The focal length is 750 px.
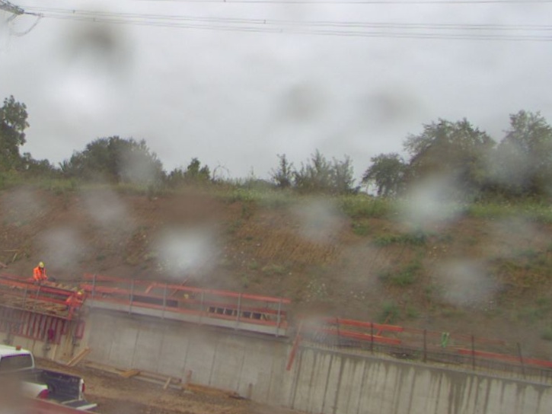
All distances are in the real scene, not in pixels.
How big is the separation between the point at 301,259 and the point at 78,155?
153 ft

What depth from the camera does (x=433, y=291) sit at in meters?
33.2

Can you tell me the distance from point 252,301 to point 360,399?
7.20 metres

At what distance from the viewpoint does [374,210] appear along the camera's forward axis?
39550mm

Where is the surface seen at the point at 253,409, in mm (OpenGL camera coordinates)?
(-761, -6341, -24656)

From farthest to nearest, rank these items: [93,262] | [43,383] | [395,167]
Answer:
[395,167] > [93,262] > [43,383]

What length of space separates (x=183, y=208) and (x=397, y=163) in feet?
60.1

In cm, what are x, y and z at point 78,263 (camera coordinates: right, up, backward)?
(-1055, -291, -3931)

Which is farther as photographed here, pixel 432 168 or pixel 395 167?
pixel 395 167

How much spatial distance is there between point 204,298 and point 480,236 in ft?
42.4

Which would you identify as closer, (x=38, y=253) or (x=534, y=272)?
(x=534, y=272)

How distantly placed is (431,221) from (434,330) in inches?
383

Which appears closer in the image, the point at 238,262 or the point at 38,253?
the point at 238,262

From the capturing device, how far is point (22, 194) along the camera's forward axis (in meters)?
48.7

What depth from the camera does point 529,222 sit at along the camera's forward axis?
121 feet

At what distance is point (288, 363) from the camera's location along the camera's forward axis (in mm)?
30093

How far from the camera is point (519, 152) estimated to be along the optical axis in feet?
164

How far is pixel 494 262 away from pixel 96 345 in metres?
17.5

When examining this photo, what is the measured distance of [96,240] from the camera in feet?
135

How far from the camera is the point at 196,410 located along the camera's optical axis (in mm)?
23613

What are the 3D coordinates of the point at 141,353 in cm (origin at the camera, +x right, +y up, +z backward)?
(-585, -621, -3249)

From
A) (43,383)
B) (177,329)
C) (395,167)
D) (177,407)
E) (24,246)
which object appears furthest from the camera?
(395,167)

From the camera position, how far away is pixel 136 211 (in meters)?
43.5
